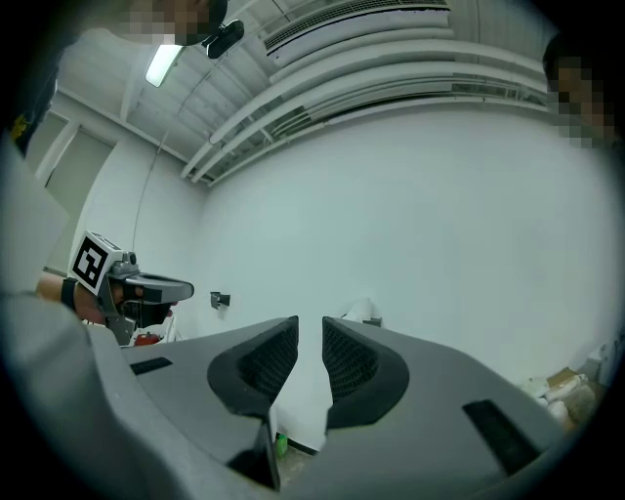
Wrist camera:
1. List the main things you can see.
Gripper jaws, a hand-held device, people, white walls, ceiling pipes, a light
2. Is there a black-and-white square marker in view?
Yes, there is one on the device at the left.
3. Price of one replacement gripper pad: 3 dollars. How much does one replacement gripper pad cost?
3 dollars
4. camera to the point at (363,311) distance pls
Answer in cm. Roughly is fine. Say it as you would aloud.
fifty-eight centimetres
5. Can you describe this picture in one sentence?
A wide-angle view past two grey gripper jaws with black pads shows a white-walled room with pipes along the ceiling, a second hand-held device on the left, and people partly visible at the edges.
